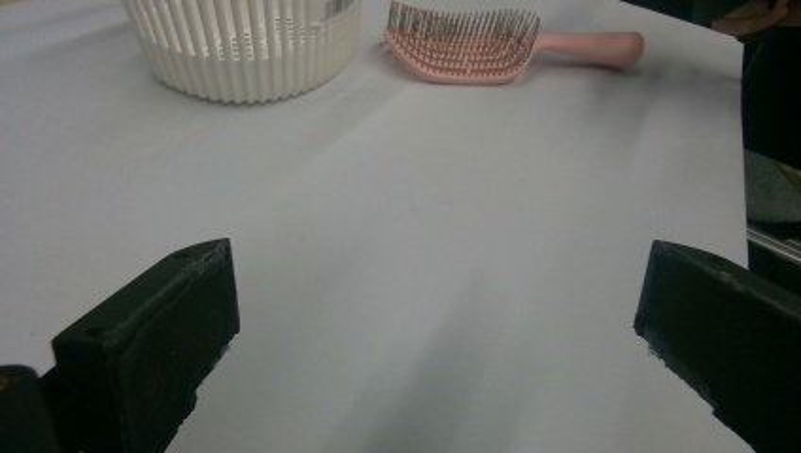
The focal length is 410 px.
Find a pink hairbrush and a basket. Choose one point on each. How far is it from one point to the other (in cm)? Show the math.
Pink hairbrush: pixel (458, 48), depth: about 32.1 cm
Basket: pixel (237, 51), depth: about 22.4 cm
Difference in the image plane: about 14.2 cm
Depth difference = 32.1 - 22.4 = 9.7 cm
Straight-line distance = sqrt(difference in the image plane^2 + depth difference^2) = sqrt(14.2^2 + 9.7^2) = 17.2 cm
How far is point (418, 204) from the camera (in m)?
0.222
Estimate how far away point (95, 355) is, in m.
0.055
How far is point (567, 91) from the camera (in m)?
0.326
